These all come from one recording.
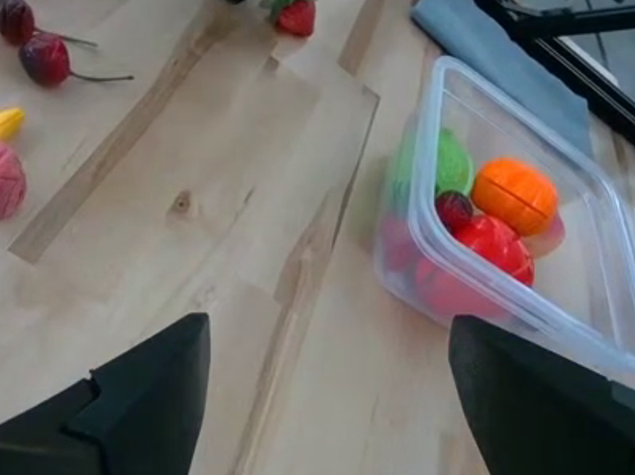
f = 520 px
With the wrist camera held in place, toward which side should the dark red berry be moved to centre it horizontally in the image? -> left
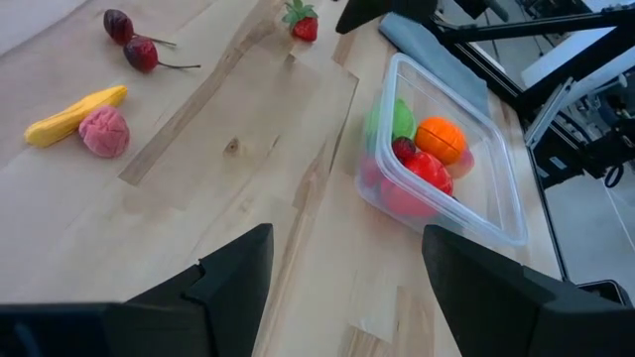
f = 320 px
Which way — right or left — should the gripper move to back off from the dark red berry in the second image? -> right
